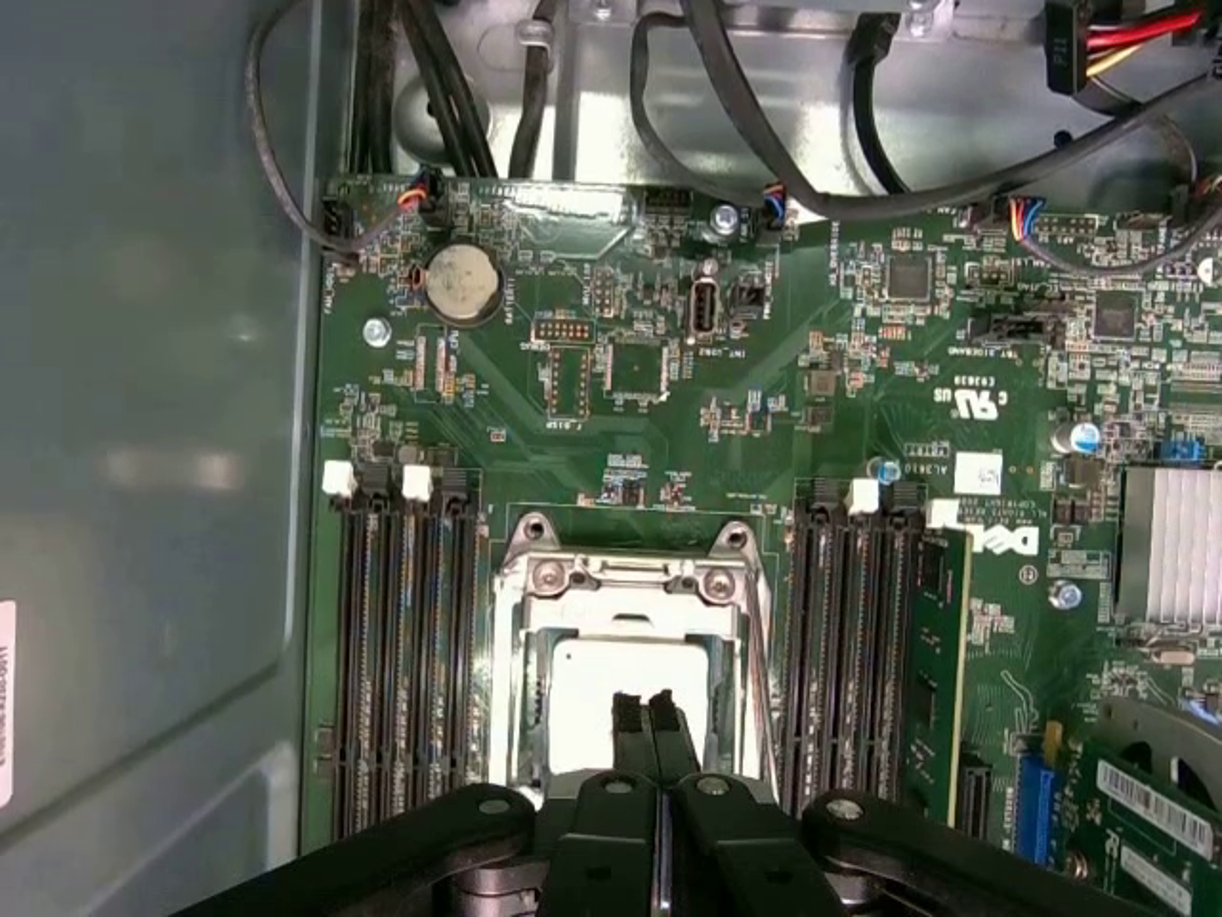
Copying the photo's arrangement of the coin cell battery at [461, 283] and the finned heatsink onto a shelf, which side would the finned heatsink occupy, right or left? Answer: Right.
If a finger tracing straight across the picture must touch the socket before the finned heatsink, does it start from the right or left? Answer: Left.
When handing tools across in bottom-to-top image order, which of the coin cell battery at [461, 283] or the cpu passes over last? Answer: The coin cell battery.
Suppose the image is a map with north at the top. Is the socket north of the coin cell battery at [461, 283]? Answer: No.
